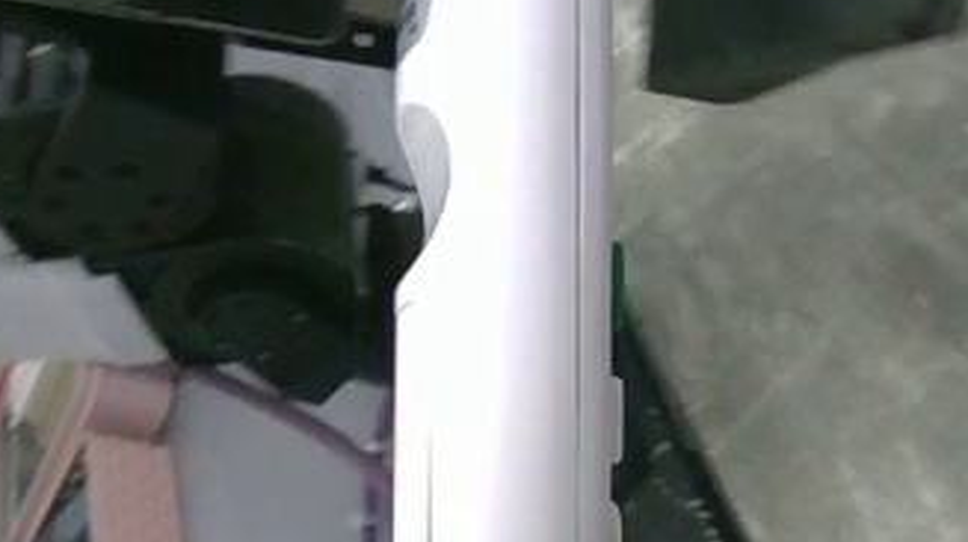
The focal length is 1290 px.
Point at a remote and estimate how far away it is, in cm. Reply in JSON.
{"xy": [507, 356], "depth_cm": 12.5}
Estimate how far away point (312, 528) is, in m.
0.588
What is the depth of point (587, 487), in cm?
12.7
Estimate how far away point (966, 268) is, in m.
0.318
